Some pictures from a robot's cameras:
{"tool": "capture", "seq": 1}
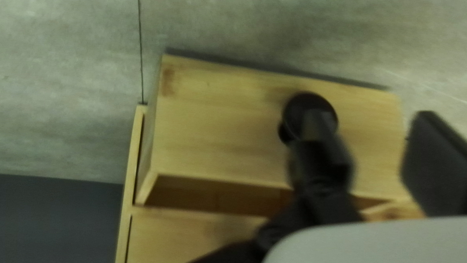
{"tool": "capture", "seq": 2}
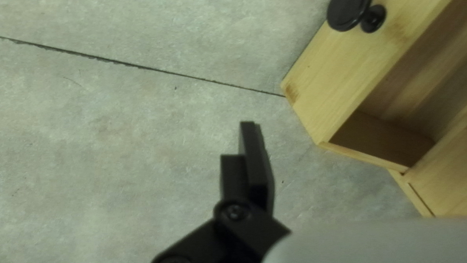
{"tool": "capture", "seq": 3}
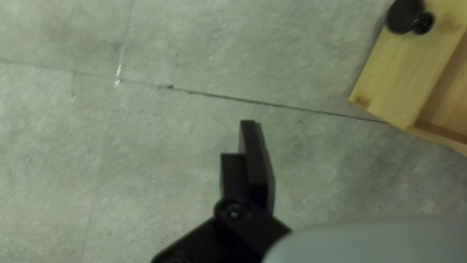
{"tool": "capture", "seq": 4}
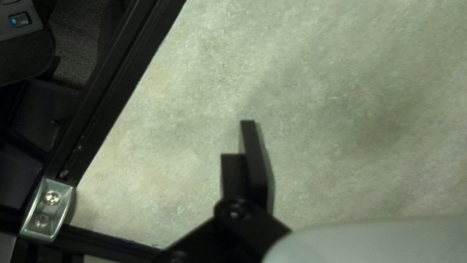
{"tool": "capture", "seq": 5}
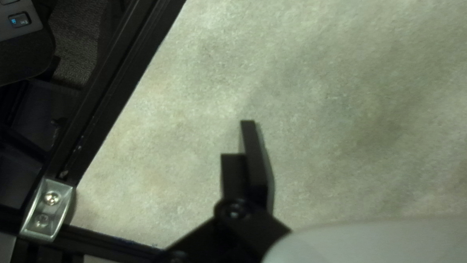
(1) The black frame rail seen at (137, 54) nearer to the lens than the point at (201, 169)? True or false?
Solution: true
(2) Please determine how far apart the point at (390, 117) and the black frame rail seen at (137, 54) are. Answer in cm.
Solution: about 16.2 centimetres
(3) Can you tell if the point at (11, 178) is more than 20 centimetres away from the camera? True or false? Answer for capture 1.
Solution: true
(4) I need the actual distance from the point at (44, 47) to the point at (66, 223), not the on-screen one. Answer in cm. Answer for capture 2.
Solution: about 17.9 centimetres
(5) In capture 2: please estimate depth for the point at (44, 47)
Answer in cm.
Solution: about 24.8 centimetres
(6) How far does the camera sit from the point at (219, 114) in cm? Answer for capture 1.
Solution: about 22.4 centimetres
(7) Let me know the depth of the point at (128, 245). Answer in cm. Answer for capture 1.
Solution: about 28.1 centimetres
